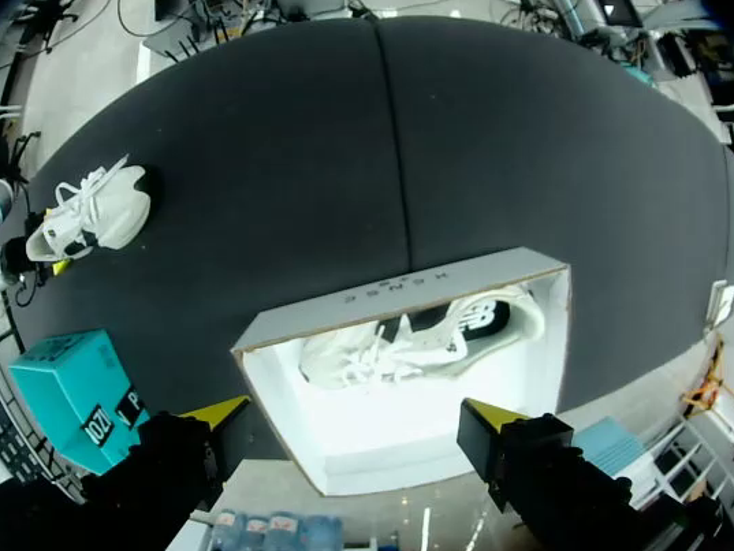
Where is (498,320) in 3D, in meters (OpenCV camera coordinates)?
(0.165, 0.054, 0.332)

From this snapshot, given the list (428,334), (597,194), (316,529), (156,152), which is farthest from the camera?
(316,529)

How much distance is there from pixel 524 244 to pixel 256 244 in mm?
356

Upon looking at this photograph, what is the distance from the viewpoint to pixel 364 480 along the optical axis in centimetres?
36.9

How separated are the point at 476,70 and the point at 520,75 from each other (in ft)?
0.232

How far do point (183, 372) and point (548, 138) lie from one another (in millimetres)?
673

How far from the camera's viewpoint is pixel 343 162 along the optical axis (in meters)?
0.325

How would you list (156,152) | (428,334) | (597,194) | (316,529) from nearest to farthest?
1. (428,334)
2. (156,152)
3. (597,194)
4. (316,529)

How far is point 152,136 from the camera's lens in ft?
0.977

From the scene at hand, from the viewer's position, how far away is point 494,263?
322 millimetres

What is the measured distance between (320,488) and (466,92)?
0.595 metres

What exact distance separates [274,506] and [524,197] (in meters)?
2.431

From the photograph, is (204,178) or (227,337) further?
(227,337)

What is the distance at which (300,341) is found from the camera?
0.375 metres

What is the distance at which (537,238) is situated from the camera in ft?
1.155

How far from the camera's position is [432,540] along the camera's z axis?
1831mm

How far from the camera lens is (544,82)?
0.959 ft

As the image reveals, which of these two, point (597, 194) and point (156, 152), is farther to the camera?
point (597, 194)

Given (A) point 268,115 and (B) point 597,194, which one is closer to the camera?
(A) point 268,115

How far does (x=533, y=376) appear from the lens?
36.9 cm

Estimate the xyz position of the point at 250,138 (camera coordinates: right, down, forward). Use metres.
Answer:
(-0.143, -0.174, 0.312)

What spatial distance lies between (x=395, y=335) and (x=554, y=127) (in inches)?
14.48

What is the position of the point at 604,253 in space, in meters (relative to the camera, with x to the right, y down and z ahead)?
(0.394, -0.045, 0.358)
